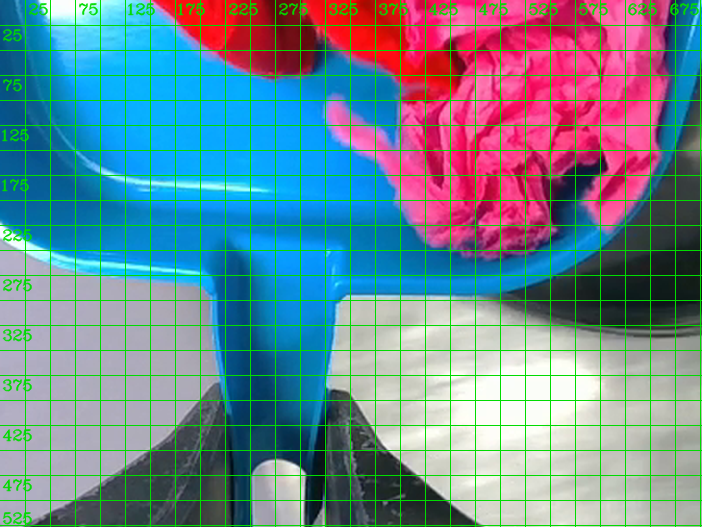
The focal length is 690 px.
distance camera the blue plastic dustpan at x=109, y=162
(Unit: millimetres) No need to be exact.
Roughly 129 mm.
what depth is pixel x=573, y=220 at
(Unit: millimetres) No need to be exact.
Roughly 109 mm.
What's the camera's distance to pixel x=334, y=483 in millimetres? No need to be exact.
Roughly 90 mm.
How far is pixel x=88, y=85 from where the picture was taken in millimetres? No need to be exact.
Roughly 125 mm.
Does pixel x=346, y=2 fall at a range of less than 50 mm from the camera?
Nope.
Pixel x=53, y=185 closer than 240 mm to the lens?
Yep.
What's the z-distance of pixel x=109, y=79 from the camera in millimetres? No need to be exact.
Roughly 125 mm.
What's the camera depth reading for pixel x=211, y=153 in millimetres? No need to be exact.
Roughly 128 mm.
